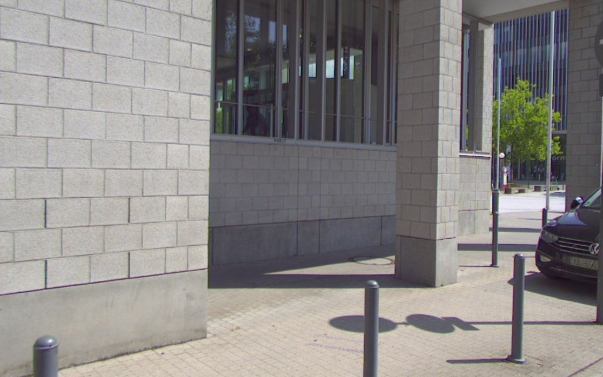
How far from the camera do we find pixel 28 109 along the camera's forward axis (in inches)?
138

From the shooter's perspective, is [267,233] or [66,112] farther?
[267,233]

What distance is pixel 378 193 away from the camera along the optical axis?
9.96 m

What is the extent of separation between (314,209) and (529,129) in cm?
4782

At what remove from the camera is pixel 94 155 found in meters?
3.81

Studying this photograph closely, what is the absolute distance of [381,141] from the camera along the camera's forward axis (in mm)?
10070

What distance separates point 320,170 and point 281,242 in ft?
4.48

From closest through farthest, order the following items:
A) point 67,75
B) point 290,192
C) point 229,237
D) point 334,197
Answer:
1. point 67,75
2. point 229,237
3. point 290,192
4. point 334,197

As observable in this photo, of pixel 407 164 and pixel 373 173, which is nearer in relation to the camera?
pixel 407 164

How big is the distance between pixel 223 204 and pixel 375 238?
11.1ft

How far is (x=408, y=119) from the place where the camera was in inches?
277

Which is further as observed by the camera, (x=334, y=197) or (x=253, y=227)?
(x=334, y=197)

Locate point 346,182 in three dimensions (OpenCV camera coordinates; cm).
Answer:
(78, -11, 936)

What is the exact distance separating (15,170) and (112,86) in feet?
2.89

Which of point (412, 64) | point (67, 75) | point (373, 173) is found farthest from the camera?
point (373, 173)

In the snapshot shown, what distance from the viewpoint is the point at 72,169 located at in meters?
3.72

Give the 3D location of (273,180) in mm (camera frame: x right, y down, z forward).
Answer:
(-429, -119, 8290)

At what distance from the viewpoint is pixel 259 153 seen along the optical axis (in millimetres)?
8044

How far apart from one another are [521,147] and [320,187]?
46.6m

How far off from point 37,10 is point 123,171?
1.21 metres

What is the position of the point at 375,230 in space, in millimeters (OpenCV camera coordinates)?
(1349, 736, 9884)

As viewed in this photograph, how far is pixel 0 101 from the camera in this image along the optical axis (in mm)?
3394

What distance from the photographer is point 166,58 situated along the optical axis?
4.16m
